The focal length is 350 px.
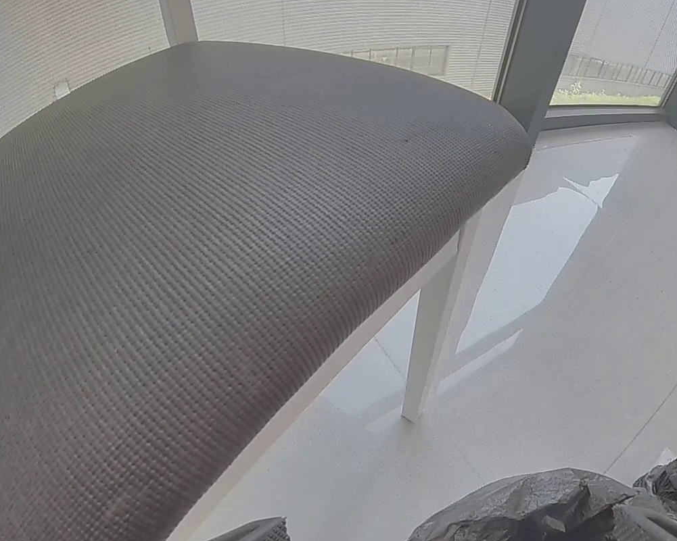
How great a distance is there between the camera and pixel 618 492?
183 millimetres

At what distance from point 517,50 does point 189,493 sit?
123.8 cm

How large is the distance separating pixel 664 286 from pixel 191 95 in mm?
990

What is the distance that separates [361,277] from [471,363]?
0.513 metres

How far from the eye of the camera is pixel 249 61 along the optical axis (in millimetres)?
226

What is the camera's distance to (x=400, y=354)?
0.569 meters

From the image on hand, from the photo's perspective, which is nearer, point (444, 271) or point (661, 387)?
point (444, 271)

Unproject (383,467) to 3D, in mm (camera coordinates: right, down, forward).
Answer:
(53, 276, 445)

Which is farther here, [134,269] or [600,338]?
[600,338]

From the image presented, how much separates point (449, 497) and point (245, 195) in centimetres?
47.6

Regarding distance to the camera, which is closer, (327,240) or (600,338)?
(327,240)

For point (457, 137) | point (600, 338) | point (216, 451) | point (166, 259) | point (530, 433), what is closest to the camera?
point (216, 451)

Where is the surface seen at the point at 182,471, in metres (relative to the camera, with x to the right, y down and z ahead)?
(-0.039, 0.044, 0.073)

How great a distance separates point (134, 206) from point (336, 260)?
2.92 inches

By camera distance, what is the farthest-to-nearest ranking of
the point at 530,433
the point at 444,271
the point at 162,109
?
1. the point at 530,433
2. the point at 444,271
3. the point at 162,109

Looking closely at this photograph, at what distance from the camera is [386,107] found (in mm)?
156

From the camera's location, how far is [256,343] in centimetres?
8.7

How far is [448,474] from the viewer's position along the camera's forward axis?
0.425m

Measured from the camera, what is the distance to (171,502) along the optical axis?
0.071 m

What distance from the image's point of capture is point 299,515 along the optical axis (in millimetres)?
411

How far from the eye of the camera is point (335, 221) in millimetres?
107

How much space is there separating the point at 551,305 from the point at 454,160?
0.618 m

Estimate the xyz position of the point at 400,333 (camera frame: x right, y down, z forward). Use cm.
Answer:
(10.6, 10.8, 59.5)
